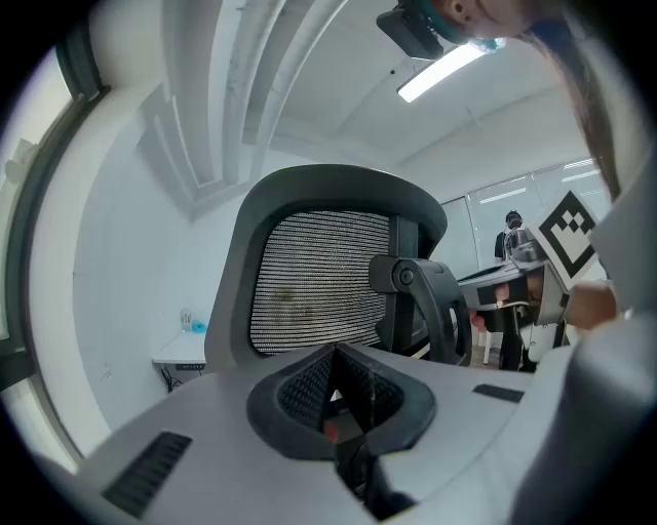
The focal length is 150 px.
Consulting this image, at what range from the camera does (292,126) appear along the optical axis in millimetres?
1665

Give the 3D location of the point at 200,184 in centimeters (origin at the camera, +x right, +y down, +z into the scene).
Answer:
(-116.3, -71.5, 106.4)

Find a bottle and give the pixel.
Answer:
[186,320]

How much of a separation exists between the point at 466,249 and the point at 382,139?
7.441 feet

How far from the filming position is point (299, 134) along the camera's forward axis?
1.698 m

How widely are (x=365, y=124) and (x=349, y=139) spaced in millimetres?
365

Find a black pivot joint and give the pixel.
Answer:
[421,298]

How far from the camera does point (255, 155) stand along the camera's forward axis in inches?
38.58

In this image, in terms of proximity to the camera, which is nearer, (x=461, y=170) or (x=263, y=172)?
(x=263, y=172)

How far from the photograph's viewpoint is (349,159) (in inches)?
82.12

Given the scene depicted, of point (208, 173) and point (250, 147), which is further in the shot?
point (250, 147)

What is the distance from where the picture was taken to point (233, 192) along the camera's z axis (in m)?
1.205

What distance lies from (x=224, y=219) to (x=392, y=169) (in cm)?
291.5

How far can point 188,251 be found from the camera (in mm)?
965

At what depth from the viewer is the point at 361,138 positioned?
2159 millimetres

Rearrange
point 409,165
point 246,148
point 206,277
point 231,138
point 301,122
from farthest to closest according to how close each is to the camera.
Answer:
point 409,165, point 301,122, point 246,148, point 206,277, point 231,138

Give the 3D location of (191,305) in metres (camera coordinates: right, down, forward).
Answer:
(-1.048, 0.317, 0.921)

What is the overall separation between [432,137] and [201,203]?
343.9 cm

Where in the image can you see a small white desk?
(183,360)

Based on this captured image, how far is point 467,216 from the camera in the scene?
6.186 ft
